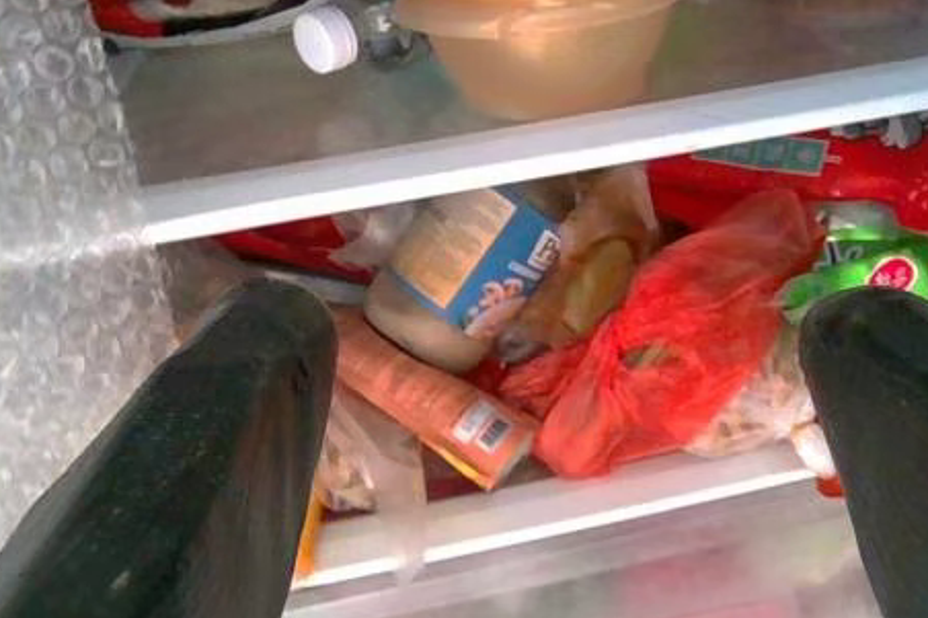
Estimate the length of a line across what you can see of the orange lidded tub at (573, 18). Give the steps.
True size ≈ 11.2 cm
Edge pixels: (399, 26), (670, 15)
Size in the image = sqrt((670 - 399)^2 + (26 - 15)^2) = 271 px
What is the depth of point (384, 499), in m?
0.478
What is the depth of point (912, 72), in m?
0.360
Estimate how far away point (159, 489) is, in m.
0.061
